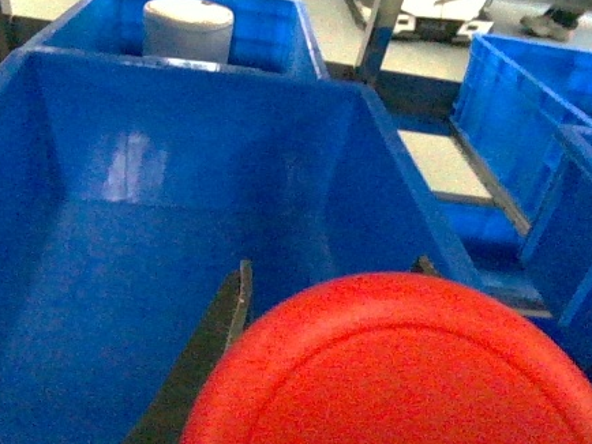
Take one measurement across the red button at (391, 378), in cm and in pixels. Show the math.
True span ≈ 5.1 cm
Edge pixels: (208, 378), (587, 378)
Span in the image = 587 - 208 = 379 px
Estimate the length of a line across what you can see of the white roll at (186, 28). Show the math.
True span ≈ 13.6 cm
Edge pixels: (143, 24), (232, 33)
Span in the image = sqrt((232 - 143)^2 + (33 - 24)^2) = 89 px
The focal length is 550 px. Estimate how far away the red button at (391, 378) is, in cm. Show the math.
Depth = focal length * true span / span in the image = 550 * 5.1 / 379 = 7.4 cm
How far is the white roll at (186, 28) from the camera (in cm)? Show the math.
Depth = focal length * true span / span in the image = 550 * 13.6 / 89 = 84.0 cm
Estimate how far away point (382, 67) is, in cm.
102.3
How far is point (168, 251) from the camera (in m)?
0.562
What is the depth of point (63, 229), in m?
0.563
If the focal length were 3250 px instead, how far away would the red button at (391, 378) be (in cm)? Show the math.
Depth = focal length * true span / span in the image = 3250 * 5.1 / 379 = 43.7 cm
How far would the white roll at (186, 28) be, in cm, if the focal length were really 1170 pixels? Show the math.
Depth = focal length * true span / span in the image = 1170 * 13.6 / 89 = 178.8 cm
